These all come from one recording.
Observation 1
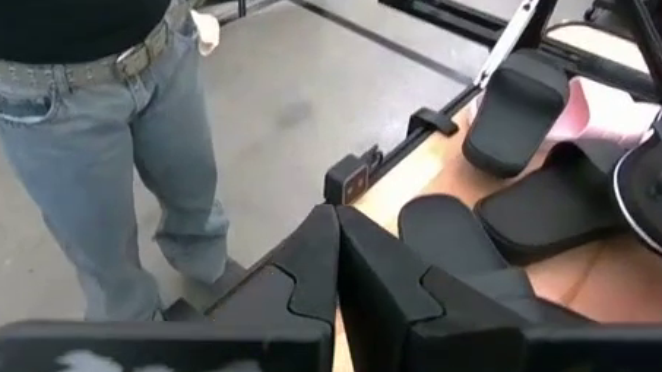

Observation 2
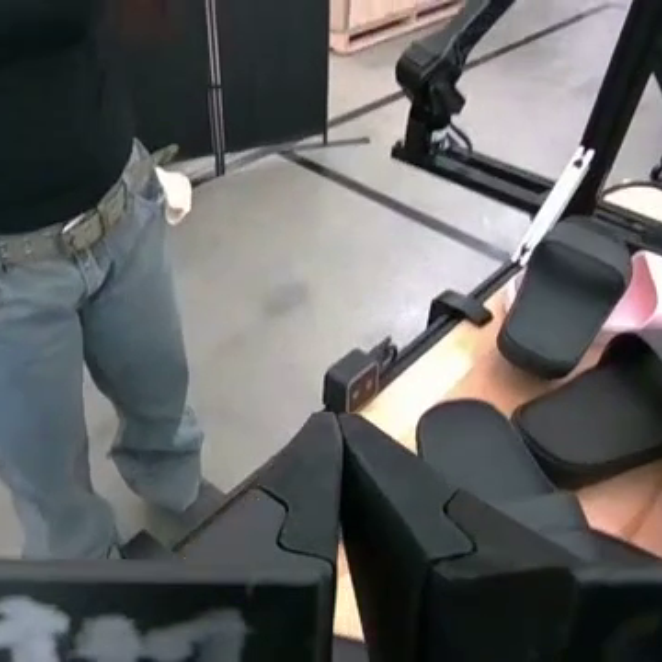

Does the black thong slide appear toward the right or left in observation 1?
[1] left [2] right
2

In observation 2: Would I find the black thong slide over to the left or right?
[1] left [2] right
2

